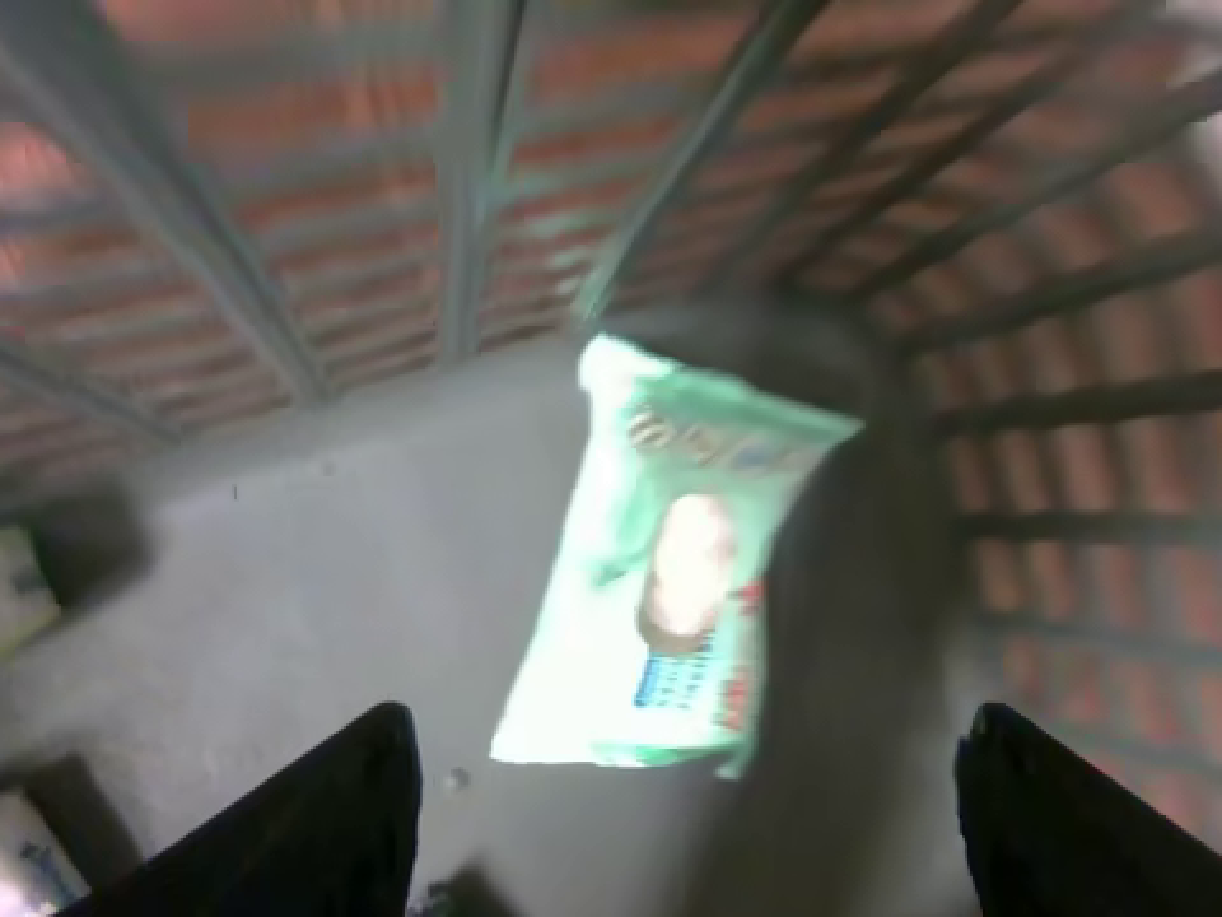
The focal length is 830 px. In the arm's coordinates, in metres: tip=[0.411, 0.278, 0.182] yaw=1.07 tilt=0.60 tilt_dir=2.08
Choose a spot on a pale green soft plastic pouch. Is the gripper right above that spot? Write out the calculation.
Pale green soft plastic pouch: at (635, 696)
Spot straight below the gripper: (498, 596)
Offset right in the picture ≈ 0.036 m
Offset up in the picture ≈ -0.028 m
Picture right, in the arm's axes = (cos(yaw), sin(yaw)) = (cos(1.07), sin(1.07)) = (0.480, 0.877)
Picture up, in the arm's axes = (-sin(yaw), cos(yaw)) = (-0.877, 0.480)
Move = offset right · picture right + offset up · picture up = 0.036 · (0.480, 0.877) + (-0.028) · (-0.877, 0.480) = (0.042, 0.018) m
Target = tip + move = (0.411, 0.278) + (0.042, 0.018) = (0.453, 0.296) m
Distance to move = √(0.042² + 0.018²) = 0.046 m
Lined up (within 0.02 m)? 0.046 ≥ 0.02, so no
